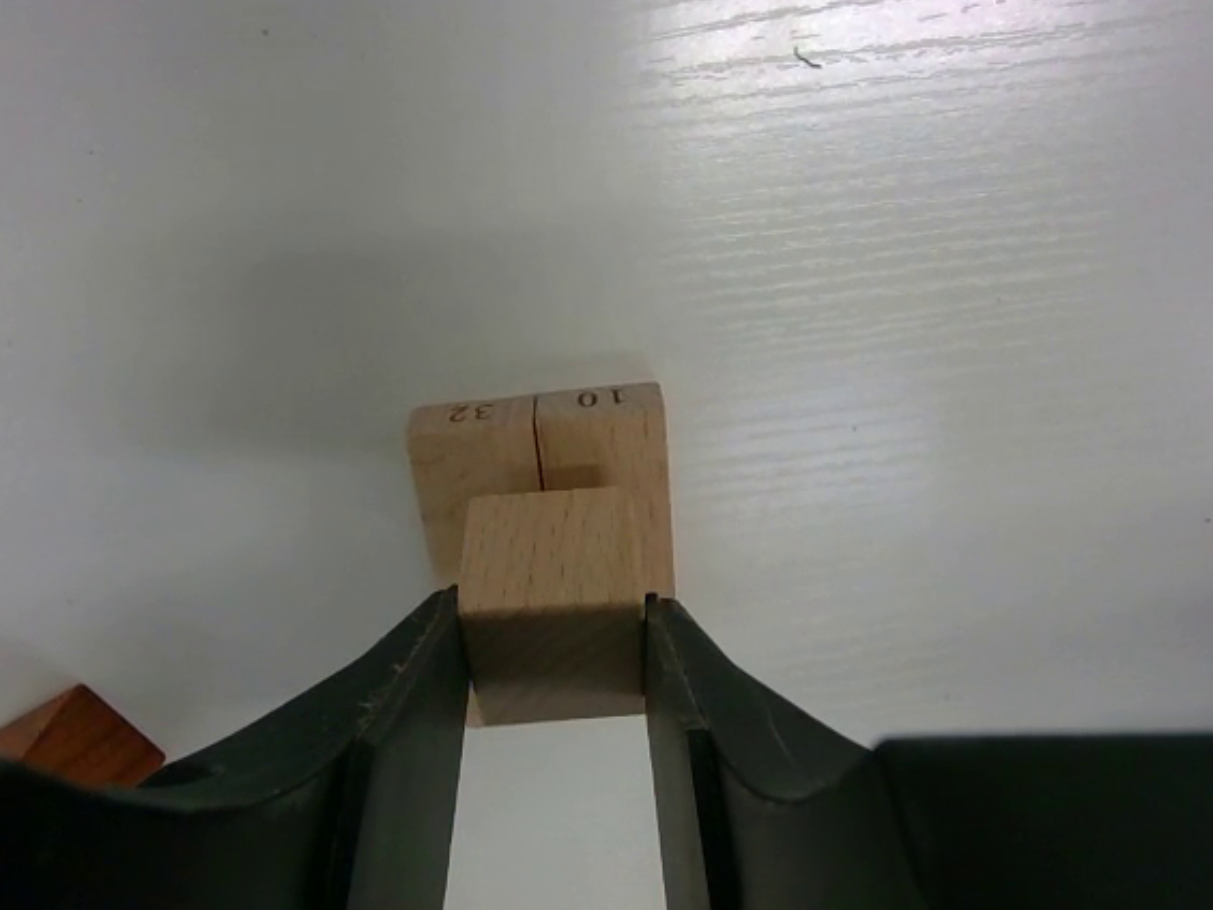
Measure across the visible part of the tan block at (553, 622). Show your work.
Real span ≈ 4.0 cm
Opposite edges: (543, 494), (561, 717)
Apparent span = √((561 − 543)² + (717 − 494)²) = 224 px
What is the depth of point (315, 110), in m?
0.14
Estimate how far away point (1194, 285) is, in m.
0.16
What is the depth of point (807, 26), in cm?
14.0
